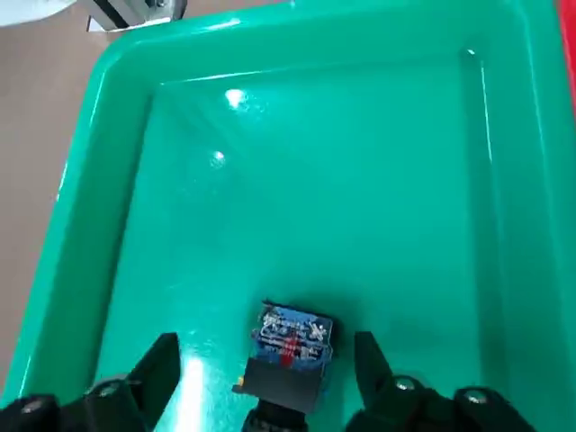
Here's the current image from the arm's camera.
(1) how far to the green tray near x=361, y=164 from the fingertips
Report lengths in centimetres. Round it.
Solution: 10 cm
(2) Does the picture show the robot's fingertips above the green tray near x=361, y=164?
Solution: no
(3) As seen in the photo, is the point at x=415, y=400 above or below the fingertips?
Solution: below
